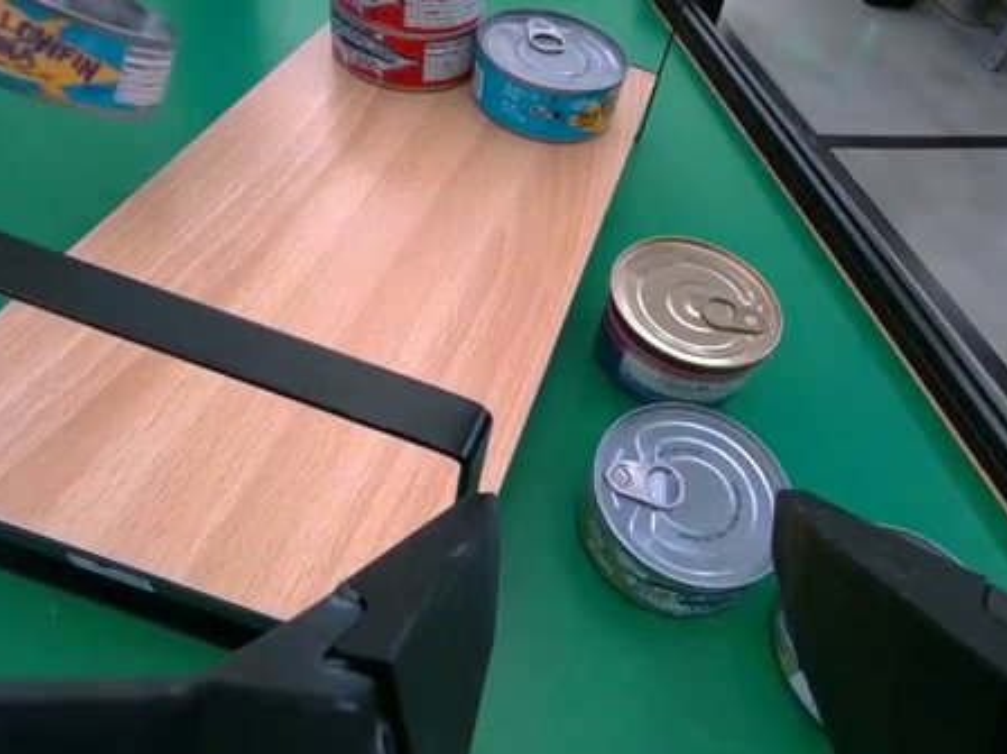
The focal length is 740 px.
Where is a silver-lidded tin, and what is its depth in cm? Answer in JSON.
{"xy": [687, 474], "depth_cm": 30.9}
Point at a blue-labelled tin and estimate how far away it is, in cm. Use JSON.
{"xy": [552, 66], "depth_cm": 39.3}
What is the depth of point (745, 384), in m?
0.387
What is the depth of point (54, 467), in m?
0.236
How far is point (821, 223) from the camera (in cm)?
48.3
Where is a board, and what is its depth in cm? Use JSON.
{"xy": [357, 216], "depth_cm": 33.6}
